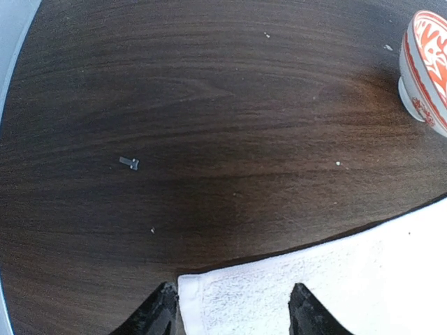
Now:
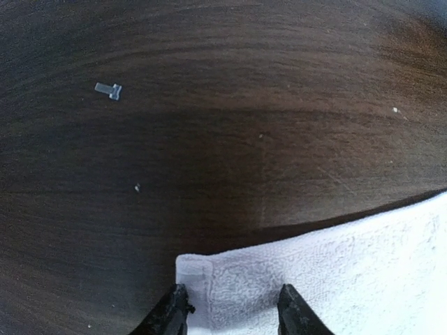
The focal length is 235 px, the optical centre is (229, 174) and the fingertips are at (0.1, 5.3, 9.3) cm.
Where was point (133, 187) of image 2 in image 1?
[149, 230]
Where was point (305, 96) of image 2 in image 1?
[265, 163]
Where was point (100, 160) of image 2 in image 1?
[126, 211]
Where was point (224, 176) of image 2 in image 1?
[211, 222]
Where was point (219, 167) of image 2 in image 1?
[207, 216]
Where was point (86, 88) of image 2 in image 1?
[112, 159]
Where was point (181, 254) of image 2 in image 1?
[181, 275]
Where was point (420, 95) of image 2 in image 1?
[362, 147]
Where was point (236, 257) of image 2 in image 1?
[220, 275]
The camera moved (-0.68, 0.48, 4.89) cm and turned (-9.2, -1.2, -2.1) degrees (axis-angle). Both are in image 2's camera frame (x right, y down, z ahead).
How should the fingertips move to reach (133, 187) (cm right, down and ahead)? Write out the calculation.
Match in image 1: (149, 230)
Lens distortion: small
Corrected for the turn = (149, 230) rotated by (9.2, 1.2, 2.1) degrees = (155, 188)
Parallax in x = 155 − 133 = 22 px
Pixels from centre = 155 − 229 = -74 px
Depth = (focal length × move right − pixels from centre × move ahead) ÷ parallax = (235 × (-0.68) − (-74) × 4.89) ÷ 22 = (-159.8 − (-361.86)) ÷ 22 = 202.06 ÷ 22 = 9.2 cm
Right of the camera ≈ -4.0 cm
Down from the camera ≈ 0.5 cm
Offset = (right, down, depth) − fingertips = (-4.0, 0.5, 9.2) − (0.1, 5.3, 9.3) = (-4.1, -4.8, -0.1) cm
Between the fingers? no
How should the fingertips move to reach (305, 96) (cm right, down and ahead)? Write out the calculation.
Match in image 1: (265, 163)
Lens distortion: too large to triangulate
Estimated depth ≈ 9.5 cm
Right of the camera ≈ 3.3 cm
Down from the camera ≈ -3.4 cm
Offset = (right, down, depth) − fingertips = (3.3, -3.4, 9.5) − (0.1, 5.3, 9.3) = (3.2, -8.7, 0.2) cm
Between the fingers? no
